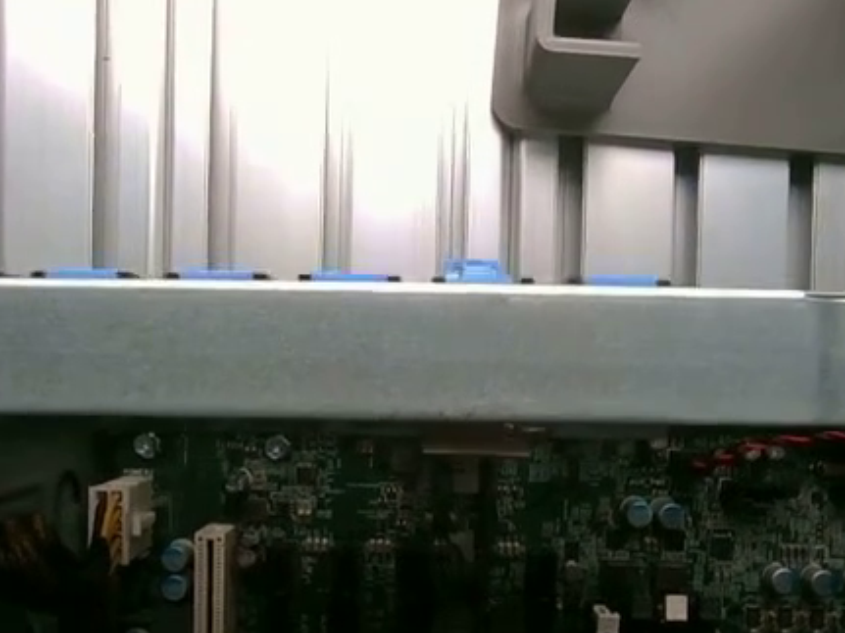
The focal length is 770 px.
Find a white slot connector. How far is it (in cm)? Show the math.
Position in the image: (118, 502)
Opposite edges: (120, 477), (120, 565)
Apparent size = 565 - 477 = 88 px
Physical size ≈ 2.6 cm
Distance = focal length · physical size / apparent size = 770 · 2.6 / 88 = 22.8 cm
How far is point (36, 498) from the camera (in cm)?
21.2
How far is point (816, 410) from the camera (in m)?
0.095
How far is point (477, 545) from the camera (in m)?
0.245
